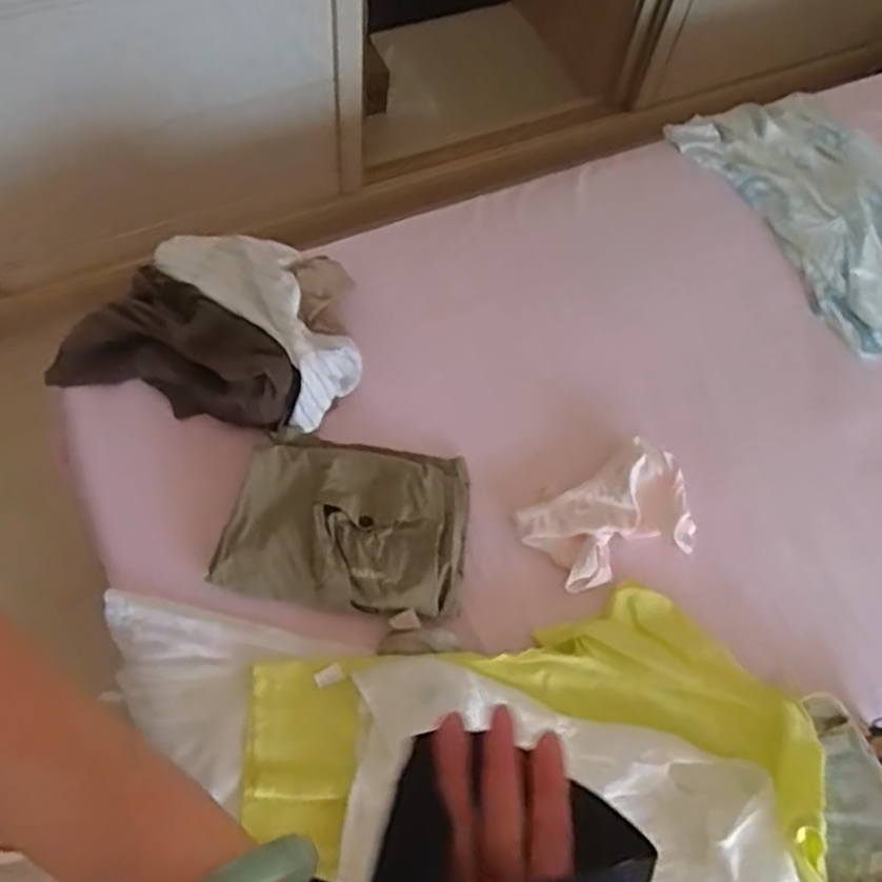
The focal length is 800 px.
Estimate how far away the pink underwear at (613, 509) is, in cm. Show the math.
Opposite edges: (529, 546), (672, 455)
Actual span ≈ 20.5 cm
Span in the image = √((672 - 529)² + (546 - 455)²) = 169 px
Distance from the camera = focal length · actual span / span in the image = 800 · 20.5 / 169 = 97.0 cm
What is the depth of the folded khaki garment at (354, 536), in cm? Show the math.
Opposite edges: (225, 524), (464, 562)
Actual span ≈ 27.9 cm
Span in the image = √((464 - 225)² + (562 - 524)²) = 242 px
Distance from the camera = focal length · actual span / span in the image = 800 · 27.9 / 242 = 92.2 cm
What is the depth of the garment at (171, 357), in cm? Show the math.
Opposite edges: (68, 333), (300, 391)
Actual span ≈ 30.5 cm
Span in the image = √((300 - 68)² + (391 - 333)²) = 239 px
Distance from the camera = focal length · actual span / span in the image = 800 · 30.5 / 239 = 102.1 cm
